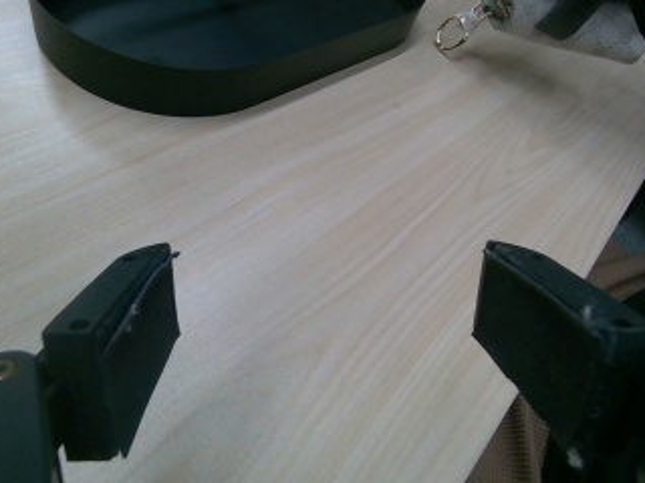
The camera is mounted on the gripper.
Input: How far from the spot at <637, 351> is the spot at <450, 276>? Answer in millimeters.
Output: approximately 151 millimeters
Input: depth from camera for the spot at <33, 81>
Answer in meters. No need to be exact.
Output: approximately 0.20 meters
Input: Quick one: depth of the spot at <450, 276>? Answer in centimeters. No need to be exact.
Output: approximately 22 centimeters
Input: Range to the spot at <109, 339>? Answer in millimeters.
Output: approximately 65 millimeters
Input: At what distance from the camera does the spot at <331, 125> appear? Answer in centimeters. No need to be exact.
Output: approximately 26 centimeters
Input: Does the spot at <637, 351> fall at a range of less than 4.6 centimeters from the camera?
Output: no
